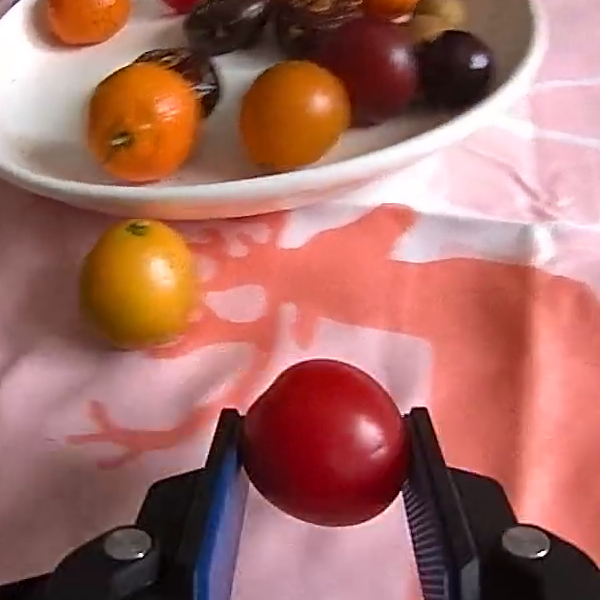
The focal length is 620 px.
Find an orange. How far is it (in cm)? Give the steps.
Pixel: (138, 280)
Endpoints: (140, 218), (140, 349)
Span in pixels = 349 - 218 = 131 px
True span ~ 3.6 cm
Depth = focal length * true span / span in pixels = 620 * 3.6 / 131 = 17.0 cm
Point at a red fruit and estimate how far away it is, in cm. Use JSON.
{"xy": [328, 440], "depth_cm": 10.3}
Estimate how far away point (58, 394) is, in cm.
16.9
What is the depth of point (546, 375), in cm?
16.0
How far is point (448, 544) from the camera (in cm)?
7.6
